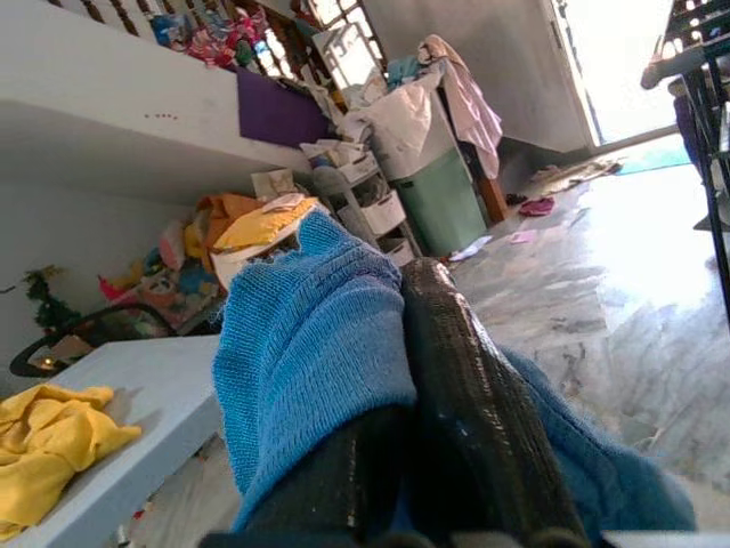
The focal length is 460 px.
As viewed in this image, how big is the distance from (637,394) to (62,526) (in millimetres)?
1206

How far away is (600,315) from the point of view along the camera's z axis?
1.48 m

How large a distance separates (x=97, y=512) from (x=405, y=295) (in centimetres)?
56.3

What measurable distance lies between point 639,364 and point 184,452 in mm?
1168

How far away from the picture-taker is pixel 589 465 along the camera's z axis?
0.275 feet

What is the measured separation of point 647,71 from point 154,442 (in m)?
0.70

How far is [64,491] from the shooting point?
1.763ft

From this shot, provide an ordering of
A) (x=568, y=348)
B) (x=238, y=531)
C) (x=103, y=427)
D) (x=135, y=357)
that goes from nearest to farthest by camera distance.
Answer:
(x=238, y=531)
(x=103, y=427)
(x=135, y=357)
(x=568, y=348)

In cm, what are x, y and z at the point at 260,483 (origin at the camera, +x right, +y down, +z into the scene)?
(-1.3, 2.7, 5.8)

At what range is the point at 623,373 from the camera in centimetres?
123.2

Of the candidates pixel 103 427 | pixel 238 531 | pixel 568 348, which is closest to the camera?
pixel 238 531

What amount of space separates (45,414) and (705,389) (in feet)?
4.29

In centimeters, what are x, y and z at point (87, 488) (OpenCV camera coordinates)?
(-31.7, 24.8, 52.0)

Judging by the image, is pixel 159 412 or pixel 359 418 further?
pixel 159 412

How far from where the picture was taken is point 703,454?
95.1 centimetres

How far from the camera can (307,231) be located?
0.09 meters

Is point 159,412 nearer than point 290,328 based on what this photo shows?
No

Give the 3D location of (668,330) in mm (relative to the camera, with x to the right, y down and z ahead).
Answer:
(853, 171, 1294)

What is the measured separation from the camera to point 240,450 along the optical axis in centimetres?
7.6

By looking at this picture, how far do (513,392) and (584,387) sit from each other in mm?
1359

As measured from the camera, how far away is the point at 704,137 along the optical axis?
0.95 metres

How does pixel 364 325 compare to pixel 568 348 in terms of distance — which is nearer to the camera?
pixel 364 325

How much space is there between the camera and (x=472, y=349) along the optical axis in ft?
0.22
